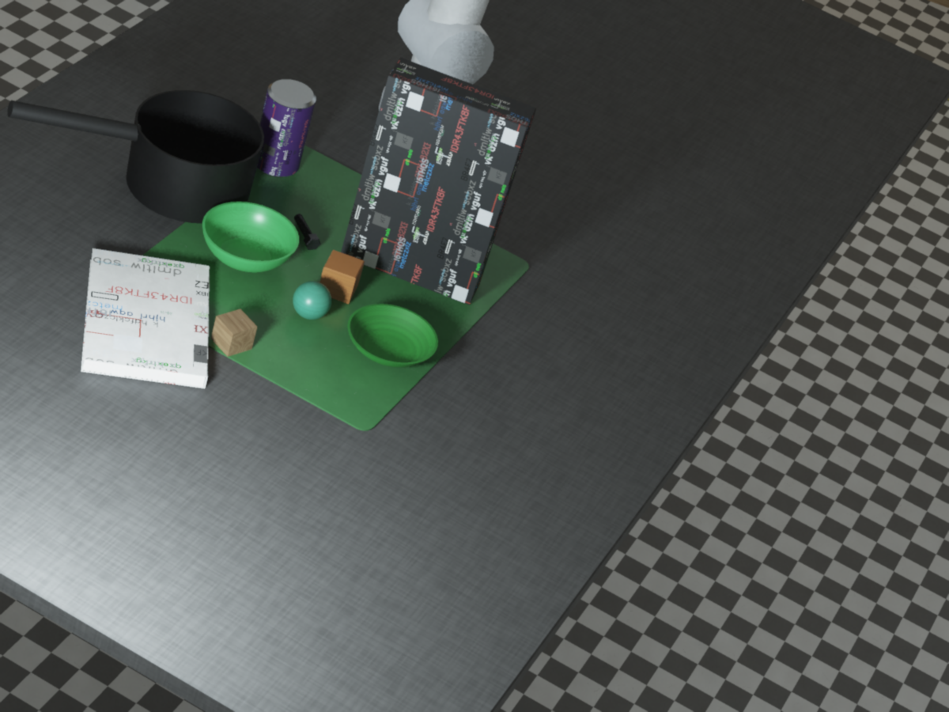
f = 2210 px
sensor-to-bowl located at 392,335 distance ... 2.81 meters
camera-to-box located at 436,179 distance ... 2.81 meters
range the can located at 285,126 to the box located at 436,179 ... 0.27 meters
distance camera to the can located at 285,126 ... 2.96 meters
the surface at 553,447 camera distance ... 2.73 meters
